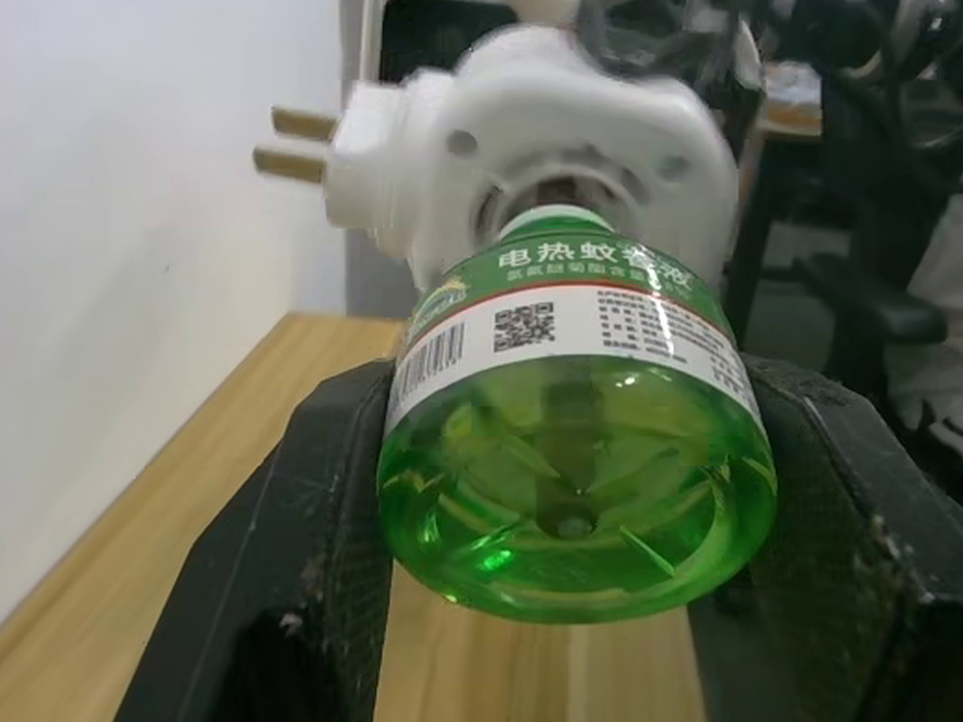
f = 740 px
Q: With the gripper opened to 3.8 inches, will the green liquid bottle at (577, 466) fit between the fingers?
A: yes
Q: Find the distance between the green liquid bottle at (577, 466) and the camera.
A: Depth: 76 millimetres.
